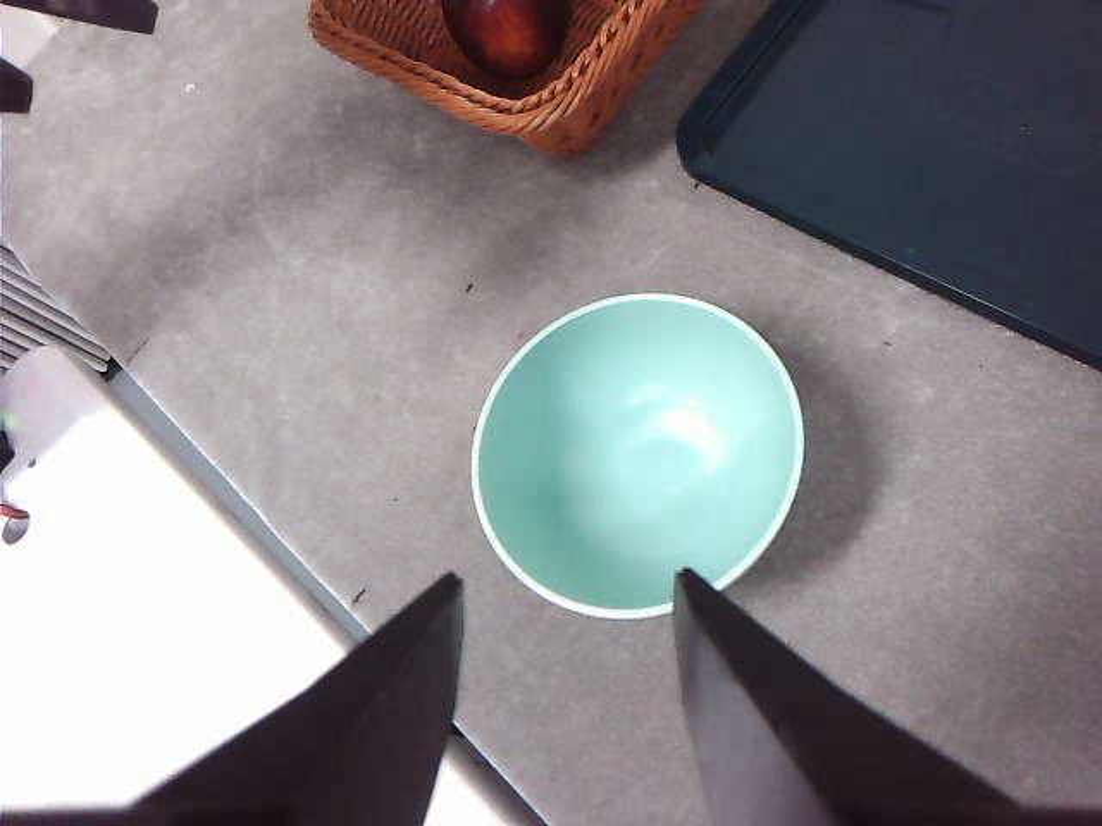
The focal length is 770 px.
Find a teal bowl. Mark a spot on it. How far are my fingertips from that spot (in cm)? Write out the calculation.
Where the fingertips would meet: pixel (570, 596), depth ≈ 12.3 cm
Teal bowl: pixel (637, 456), depth ≈ 32.9 cm
Ahead = object depth − fingertip depth = 32.9 − 12.3 = 20.6 cm
Right of the fingertips ≈ 3.0 cm
Down from the fingertips ≈ -1.0 cm
Distance = √(ahead² + right² + down²) = √(20.6² + 3.0² + (-1.0)²) = 20.8 cm
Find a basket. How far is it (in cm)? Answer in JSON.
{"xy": [557, 110], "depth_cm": 33.8}
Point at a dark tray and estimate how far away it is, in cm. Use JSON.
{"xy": [923, 133], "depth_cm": 33.9}
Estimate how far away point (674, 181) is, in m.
0.378
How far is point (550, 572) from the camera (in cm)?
28.0
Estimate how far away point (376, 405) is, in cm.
38.8
